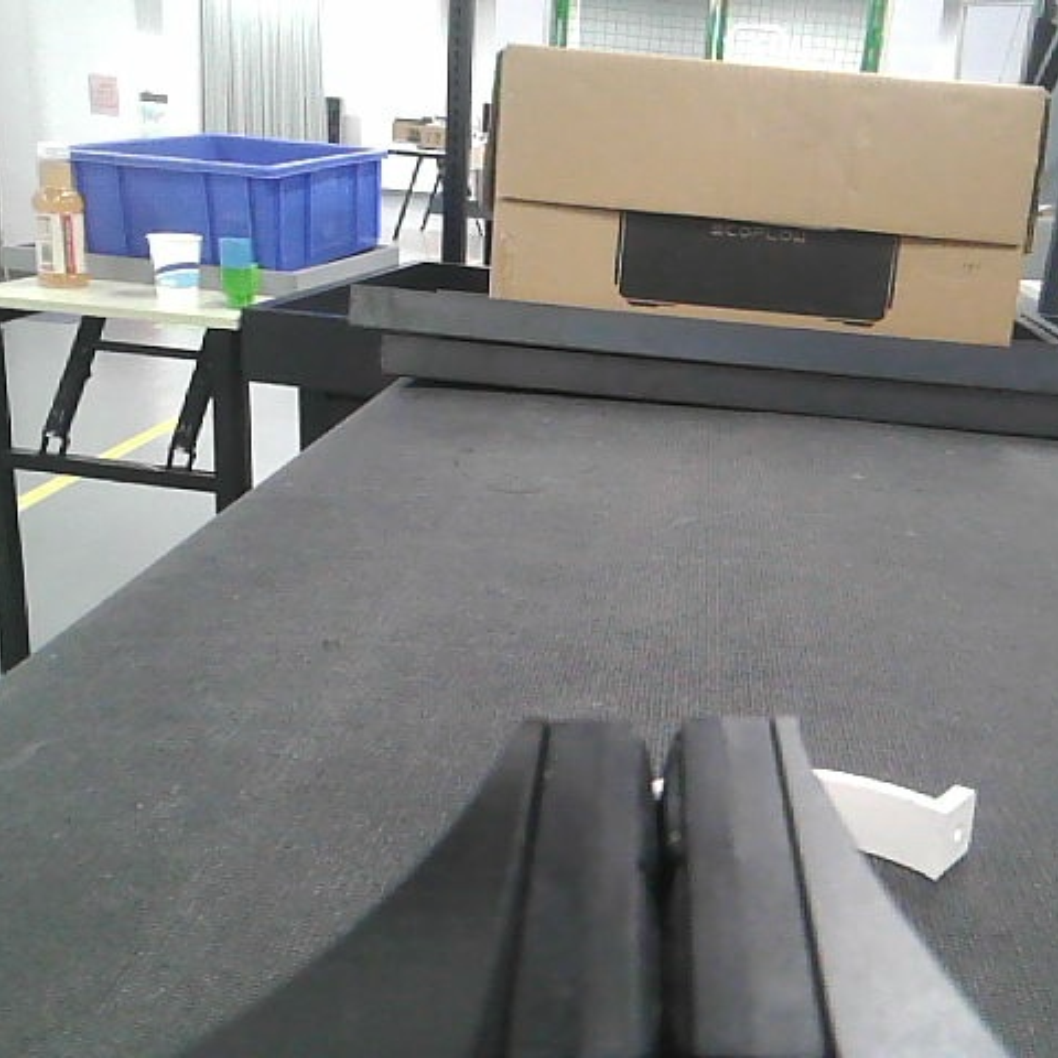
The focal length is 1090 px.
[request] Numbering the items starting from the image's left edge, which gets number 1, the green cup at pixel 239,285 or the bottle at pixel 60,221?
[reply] the bottle
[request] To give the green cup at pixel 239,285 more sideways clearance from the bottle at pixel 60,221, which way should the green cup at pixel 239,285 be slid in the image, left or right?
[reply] right
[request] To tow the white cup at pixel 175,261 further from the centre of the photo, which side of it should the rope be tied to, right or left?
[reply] left
